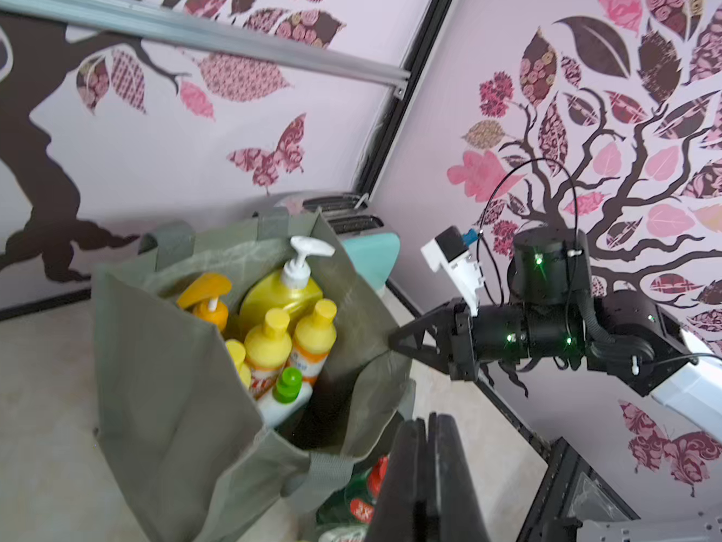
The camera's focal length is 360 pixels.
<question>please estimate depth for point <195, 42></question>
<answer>The camera is 52.7 cm from point <195, 42>.</answer>
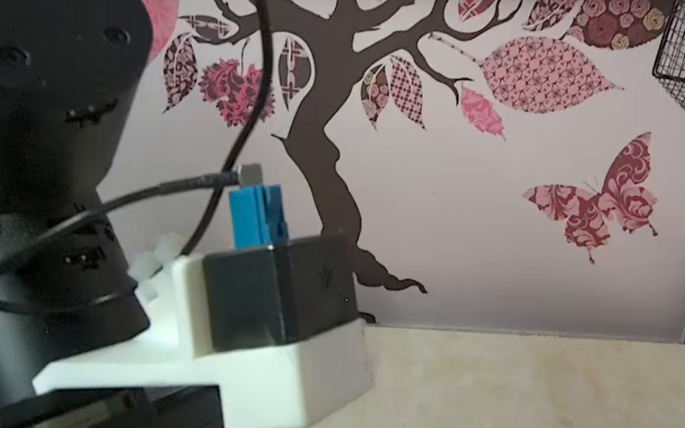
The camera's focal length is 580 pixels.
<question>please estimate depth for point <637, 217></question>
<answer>The camera is 69.7 cm from point <637, 217>.</answer>
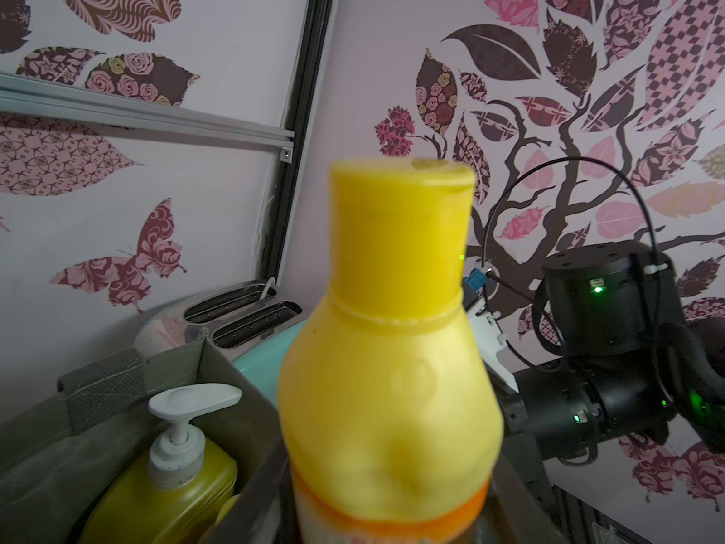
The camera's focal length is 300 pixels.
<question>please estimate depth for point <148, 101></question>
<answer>The camera is 39.2 cm from point <148, 101>.</answer>
